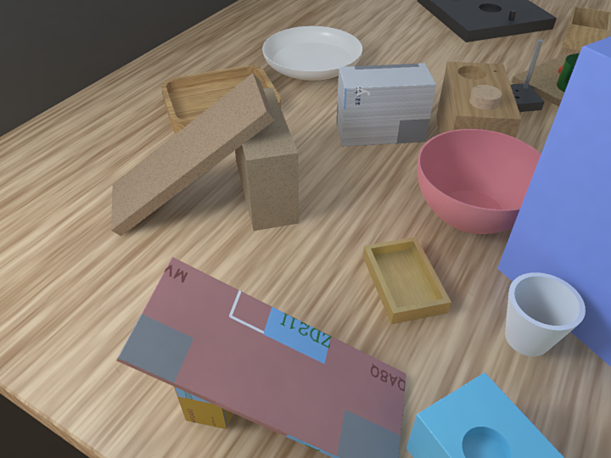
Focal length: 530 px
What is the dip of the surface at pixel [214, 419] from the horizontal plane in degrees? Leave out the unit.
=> 90
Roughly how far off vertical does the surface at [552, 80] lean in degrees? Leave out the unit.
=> 89
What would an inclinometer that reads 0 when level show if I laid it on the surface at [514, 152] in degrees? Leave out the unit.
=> 79
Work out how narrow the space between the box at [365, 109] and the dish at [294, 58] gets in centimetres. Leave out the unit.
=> 8.8
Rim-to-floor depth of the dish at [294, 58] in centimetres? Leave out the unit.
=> 2.0
